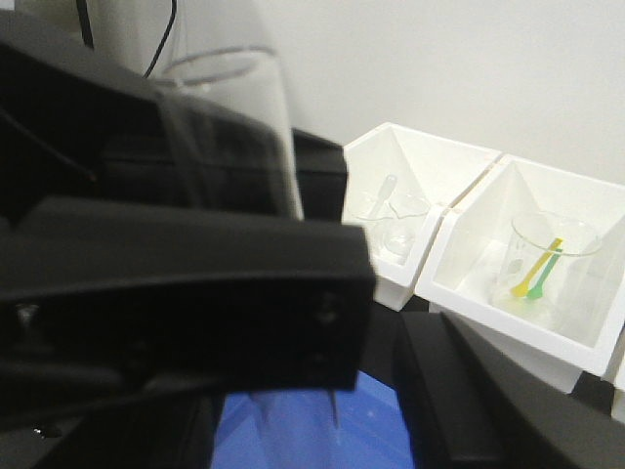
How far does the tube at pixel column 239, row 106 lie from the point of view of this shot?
approx. 3.2 inches
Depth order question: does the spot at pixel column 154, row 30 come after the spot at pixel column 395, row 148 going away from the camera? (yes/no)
yes
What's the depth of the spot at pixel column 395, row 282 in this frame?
approx. 17.8 inches
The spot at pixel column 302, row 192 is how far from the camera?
approx. 4.1 inches
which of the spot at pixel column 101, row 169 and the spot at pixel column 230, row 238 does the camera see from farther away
the spot at pixel column 101, row 169
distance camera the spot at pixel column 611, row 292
approx. 15.6 inches
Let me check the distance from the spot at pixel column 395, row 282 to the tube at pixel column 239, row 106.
approx. 15.3 inches
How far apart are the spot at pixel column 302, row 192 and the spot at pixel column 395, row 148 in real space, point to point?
approx. 22.2 inches
